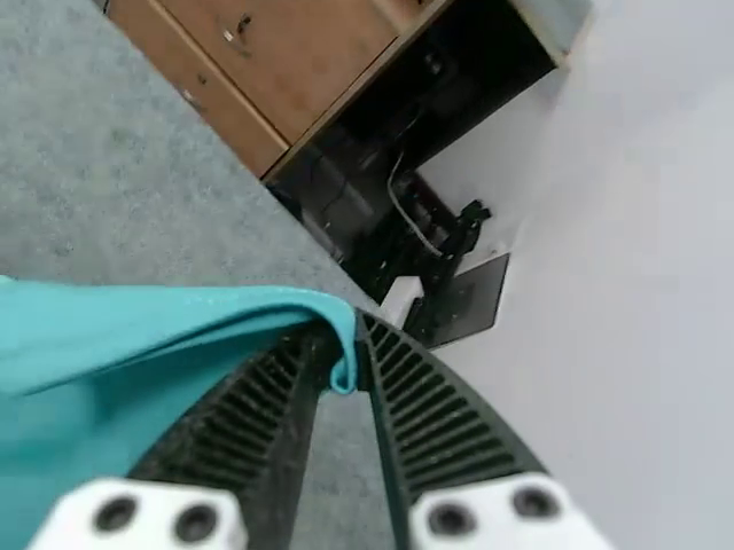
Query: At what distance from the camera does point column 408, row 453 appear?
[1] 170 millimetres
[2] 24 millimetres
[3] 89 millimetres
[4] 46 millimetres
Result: [3]
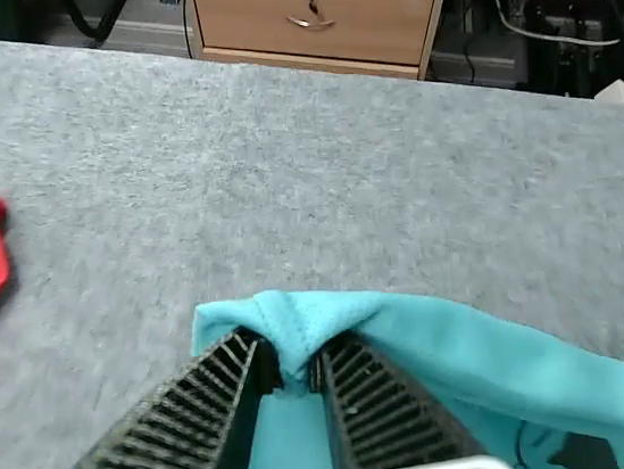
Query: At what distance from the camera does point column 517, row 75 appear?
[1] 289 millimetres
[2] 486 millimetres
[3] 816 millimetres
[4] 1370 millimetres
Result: [4]
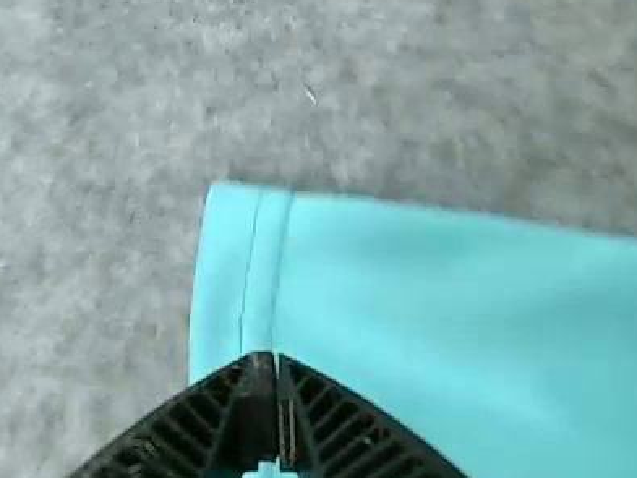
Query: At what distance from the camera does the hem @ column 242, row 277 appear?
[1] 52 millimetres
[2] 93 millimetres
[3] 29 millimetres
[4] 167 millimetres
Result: [4]
